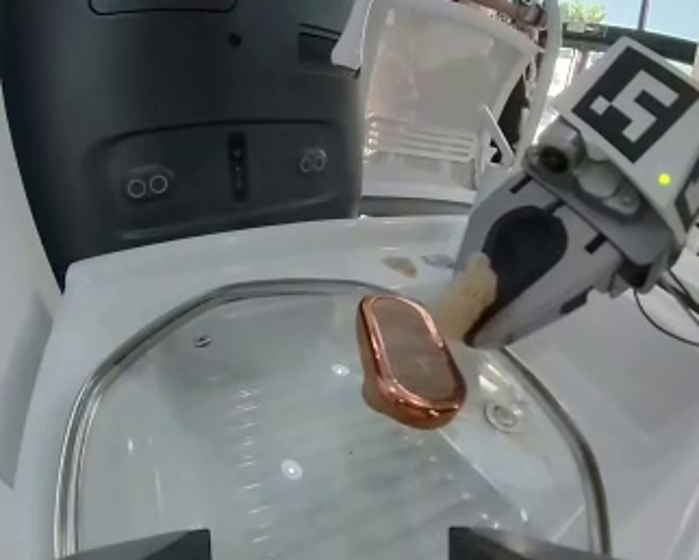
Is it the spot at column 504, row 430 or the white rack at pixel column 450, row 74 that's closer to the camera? Looks like the spot at column 504, row 430.
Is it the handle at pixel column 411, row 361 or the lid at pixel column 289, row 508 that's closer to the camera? Looks like the handle.
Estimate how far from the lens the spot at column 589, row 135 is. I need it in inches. Its depth is about 6.3 in.
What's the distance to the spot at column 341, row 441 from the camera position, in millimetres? Estimated at 203 mm.
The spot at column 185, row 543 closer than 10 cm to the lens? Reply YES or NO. YES
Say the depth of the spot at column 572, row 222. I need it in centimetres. 18.1 cm, roughly.
